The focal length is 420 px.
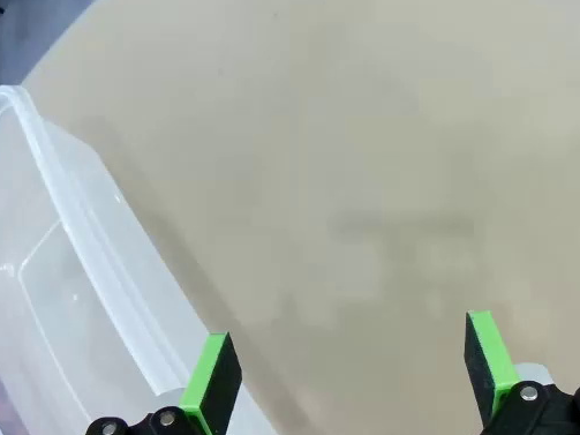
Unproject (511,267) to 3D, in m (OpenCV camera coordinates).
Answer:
(0.130, 0.030, 0.222)

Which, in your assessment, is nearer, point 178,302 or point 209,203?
point 178,302

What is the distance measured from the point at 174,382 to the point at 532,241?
0.688ft

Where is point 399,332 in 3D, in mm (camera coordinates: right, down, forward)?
(65, 69, 236)

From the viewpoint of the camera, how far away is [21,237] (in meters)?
0.324

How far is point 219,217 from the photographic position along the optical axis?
274 mm

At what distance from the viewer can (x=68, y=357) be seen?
0.979 feet

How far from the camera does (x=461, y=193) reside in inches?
9.23

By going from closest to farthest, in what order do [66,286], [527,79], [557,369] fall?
[557,369]
[527,79]
[66,286]

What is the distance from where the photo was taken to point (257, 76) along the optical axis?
0.277m

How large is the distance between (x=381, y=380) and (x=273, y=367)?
0.068m

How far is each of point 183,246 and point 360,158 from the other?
0.131 meters

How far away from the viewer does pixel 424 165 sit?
24.2 cm

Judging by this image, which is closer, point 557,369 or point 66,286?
point 557,369

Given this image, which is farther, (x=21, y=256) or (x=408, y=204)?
(x=21, y=256)

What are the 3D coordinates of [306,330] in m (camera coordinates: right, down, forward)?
(0.010, 0.070, 0.252)

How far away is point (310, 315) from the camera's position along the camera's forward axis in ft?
0.826

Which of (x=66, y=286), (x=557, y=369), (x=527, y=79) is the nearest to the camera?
(x=557, y=369)

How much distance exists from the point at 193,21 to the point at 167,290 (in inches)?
8.03

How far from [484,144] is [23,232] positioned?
0.374 meters

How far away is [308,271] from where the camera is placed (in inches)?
10.03

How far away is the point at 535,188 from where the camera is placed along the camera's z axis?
0.222m

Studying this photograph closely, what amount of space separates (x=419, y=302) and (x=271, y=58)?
0.618 ft
